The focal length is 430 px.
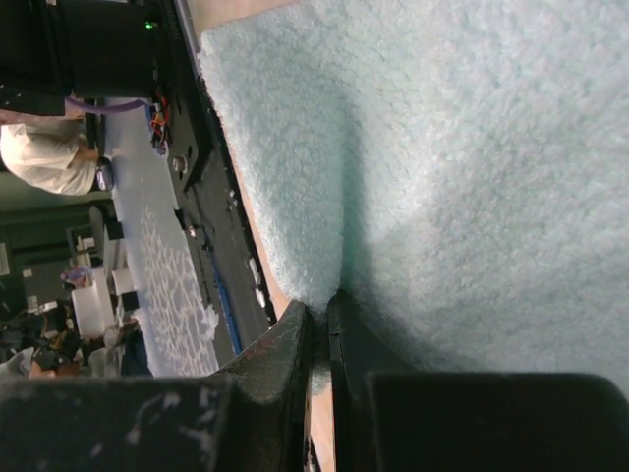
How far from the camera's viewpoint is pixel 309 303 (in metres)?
0.128

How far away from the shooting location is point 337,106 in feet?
0.406

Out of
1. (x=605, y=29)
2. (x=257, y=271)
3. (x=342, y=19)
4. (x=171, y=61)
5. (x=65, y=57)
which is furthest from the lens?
(x=171, y=61)

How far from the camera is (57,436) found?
3.2 centimetres

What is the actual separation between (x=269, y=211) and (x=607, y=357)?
0.088 m

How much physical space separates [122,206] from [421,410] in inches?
27.68

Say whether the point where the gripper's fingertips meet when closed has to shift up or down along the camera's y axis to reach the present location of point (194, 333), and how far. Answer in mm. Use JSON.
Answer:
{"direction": "down", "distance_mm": 66}

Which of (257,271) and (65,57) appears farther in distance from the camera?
(65,57)

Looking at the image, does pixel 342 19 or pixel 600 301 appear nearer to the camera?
pixel 600 301

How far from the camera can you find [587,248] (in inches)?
2.64

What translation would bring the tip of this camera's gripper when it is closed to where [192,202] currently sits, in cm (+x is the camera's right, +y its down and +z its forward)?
(-9.3, -4.6, 16.7)

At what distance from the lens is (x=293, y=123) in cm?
12.5

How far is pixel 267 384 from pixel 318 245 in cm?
6.5

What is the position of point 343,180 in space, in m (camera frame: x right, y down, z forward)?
(0.009, -0.017, 0.128)

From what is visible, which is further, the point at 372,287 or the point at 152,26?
the point at 152,26

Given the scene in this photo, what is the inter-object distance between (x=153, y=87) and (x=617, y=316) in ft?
1.022

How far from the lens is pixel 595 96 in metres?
0.064

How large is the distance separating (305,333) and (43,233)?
502.5cm

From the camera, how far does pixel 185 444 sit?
0.031 metres

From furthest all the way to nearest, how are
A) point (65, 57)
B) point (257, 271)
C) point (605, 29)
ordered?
point (65, 57), point (257, 271), point (605, 29)

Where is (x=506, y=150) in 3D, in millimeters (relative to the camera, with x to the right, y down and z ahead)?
(35, -16, 76)

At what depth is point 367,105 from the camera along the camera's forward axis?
113 mm

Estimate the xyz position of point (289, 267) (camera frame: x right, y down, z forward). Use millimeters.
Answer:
(-7, 10, 130)

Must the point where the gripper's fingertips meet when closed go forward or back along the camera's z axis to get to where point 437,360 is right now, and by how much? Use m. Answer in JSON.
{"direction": "back", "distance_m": 0.046}

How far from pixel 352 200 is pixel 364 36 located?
4.4 cm

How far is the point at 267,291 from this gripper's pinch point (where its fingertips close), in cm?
9.4

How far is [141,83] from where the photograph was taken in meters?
0.297
